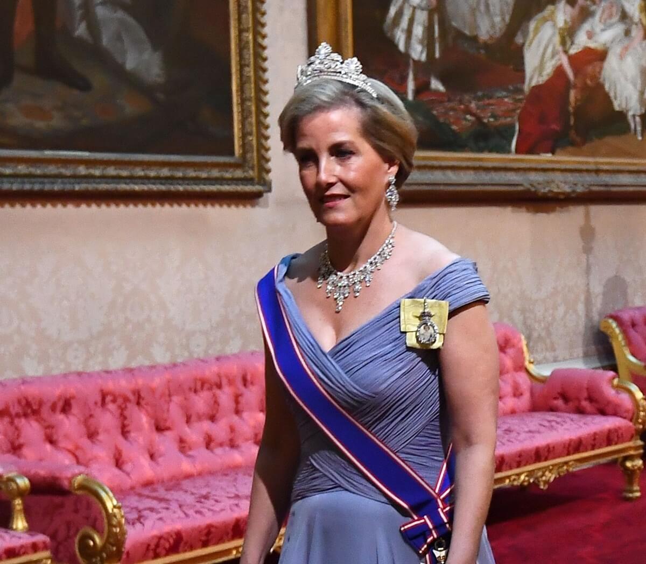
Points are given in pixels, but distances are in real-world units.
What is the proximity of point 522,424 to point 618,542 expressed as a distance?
0.99m

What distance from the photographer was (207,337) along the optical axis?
18.0 ft

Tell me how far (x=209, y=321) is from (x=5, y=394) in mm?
1388

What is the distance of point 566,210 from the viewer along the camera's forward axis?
24.7ft

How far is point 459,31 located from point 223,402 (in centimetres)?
310

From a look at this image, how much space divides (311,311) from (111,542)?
2316 mm

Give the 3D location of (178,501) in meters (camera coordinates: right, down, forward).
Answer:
(-0.60, 0.91, 4.15)

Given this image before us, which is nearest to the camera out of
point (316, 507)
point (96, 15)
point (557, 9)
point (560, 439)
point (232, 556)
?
point (316, 507)

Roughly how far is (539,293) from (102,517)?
4343mm

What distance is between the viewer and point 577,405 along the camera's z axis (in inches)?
255

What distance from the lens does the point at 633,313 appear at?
7.48 m

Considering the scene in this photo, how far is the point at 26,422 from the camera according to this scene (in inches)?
174

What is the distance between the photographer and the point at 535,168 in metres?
7.13

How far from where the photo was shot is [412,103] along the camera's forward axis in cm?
634

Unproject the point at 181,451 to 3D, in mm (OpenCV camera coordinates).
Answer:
(-694, 828, 4871)

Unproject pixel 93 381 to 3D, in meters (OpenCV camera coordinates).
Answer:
(-1.08, 0.47, 4.67)

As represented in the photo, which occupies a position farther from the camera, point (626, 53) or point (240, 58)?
point (626, 53)

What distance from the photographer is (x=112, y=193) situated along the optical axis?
5.01 meters

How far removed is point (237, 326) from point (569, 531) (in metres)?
2.17

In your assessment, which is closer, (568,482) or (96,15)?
(96,15)

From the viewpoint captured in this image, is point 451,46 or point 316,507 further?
point 451,46

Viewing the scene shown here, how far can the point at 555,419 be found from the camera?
6156 mm

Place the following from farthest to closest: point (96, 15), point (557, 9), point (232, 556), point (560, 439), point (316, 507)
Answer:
point (557, 9) → point (560, 439) → point (96, 15) → point (232, 556) → point (316, 507)
